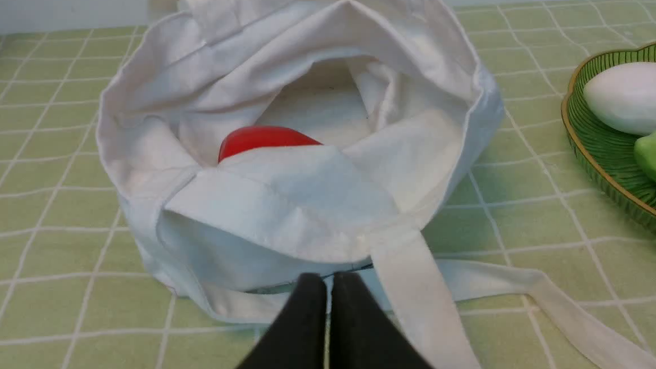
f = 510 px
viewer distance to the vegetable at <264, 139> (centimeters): 29
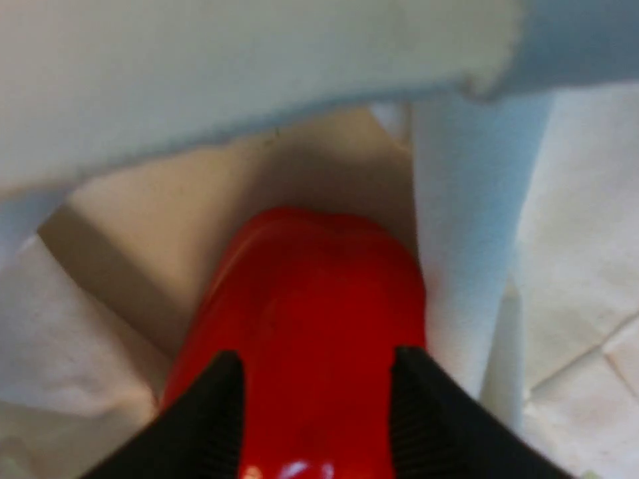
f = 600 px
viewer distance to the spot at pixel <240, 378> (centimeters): 11
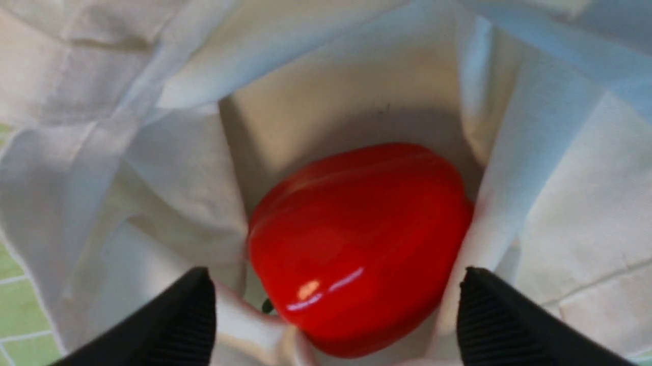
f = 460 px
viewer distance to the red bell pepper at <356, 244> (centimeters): 15
